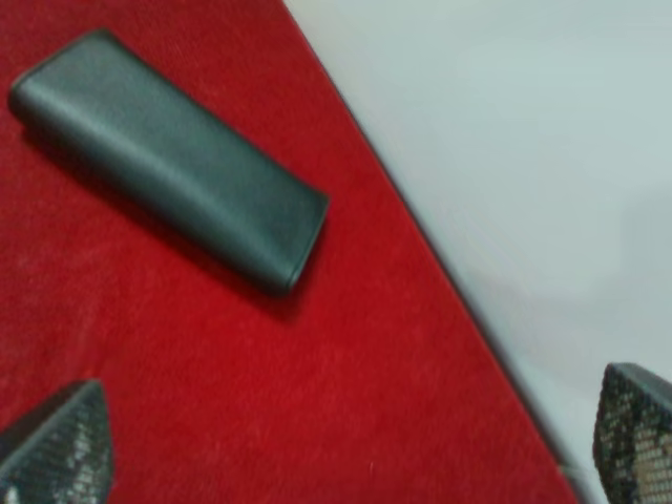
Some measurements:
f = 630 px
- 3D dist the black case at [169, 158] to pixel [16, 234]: 9 cm
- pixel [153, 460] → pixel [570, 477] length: 29 cm
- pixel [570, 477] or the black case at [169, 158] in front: the black case at [169, 158]
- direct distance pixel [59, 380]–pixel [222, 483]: 11 cm
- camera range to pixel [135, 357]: 36 cm
